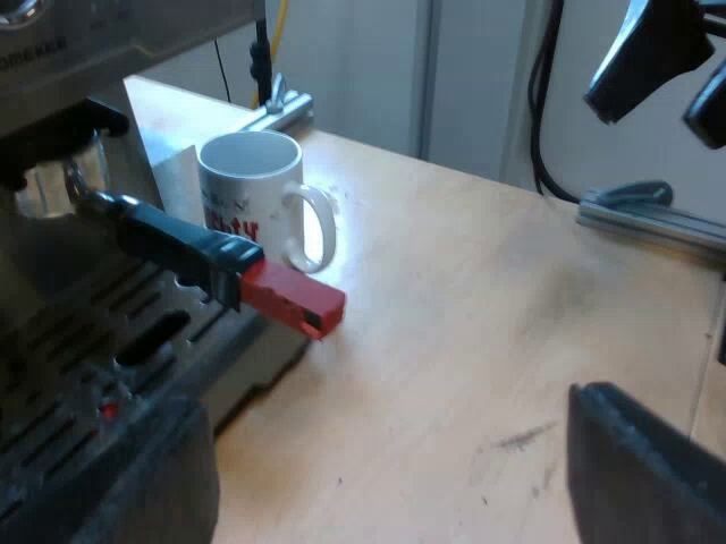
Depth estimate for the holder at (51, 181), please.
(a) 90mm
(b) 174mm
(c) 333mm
c
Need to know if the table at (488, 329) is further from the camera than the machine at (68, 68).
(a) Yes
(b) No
a
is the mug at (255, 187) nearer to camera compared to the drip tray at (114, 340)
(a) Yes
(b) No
b
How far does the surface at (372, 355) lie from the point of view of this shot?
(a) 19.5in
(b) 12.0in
a
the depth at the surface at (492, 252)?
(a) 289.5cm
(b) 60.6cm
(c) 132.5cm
b
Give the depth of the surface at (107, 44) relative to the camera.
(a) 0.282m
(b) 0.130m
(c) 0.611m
a
